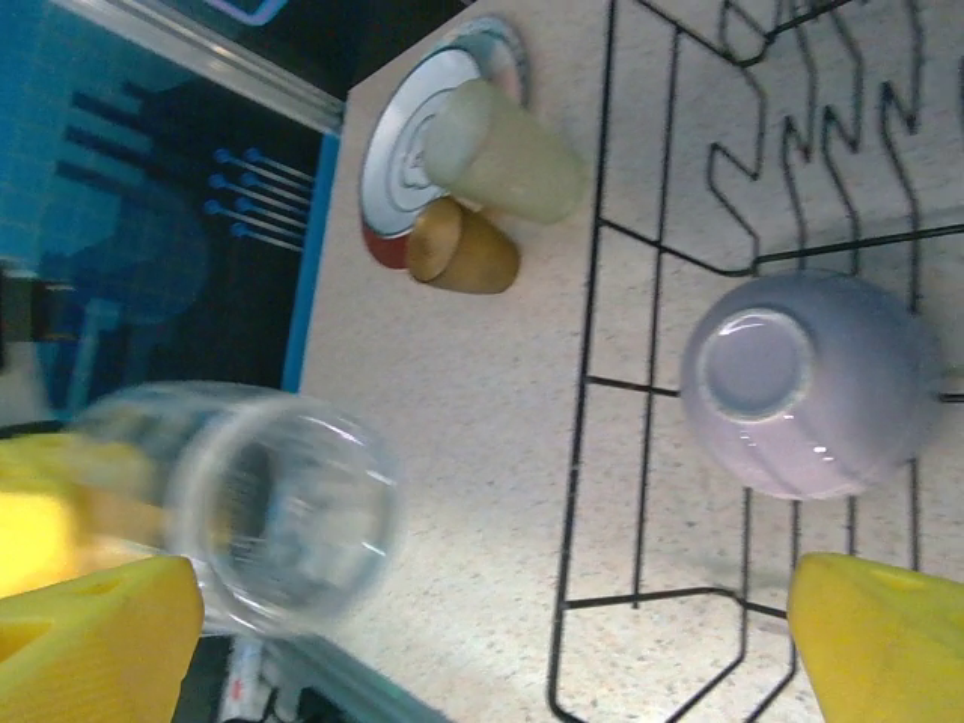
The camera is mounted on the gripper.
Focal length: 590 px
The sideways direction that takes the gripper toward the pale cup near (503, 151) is right.
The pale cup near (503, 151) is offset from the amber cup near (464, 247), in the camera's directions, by 29 mm right, 56 mm up and 53 mm back.
